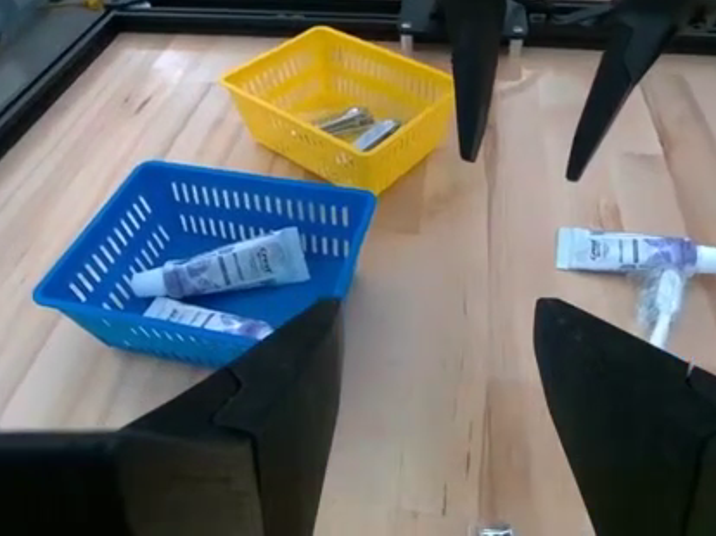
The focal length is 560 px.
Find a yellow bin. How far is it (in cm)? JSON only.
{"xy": [327, 71], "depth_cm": 48.3}
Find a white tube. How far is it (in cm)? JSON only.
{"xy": [258, 261], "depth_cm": 33.4}
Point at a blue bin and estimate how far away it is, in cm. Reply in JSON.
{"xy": [182, 210], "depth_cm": 36.3}
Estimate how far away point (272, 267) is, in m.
0.338
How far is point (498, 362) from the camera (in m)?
0.311
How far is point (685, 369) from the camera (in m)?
0.074
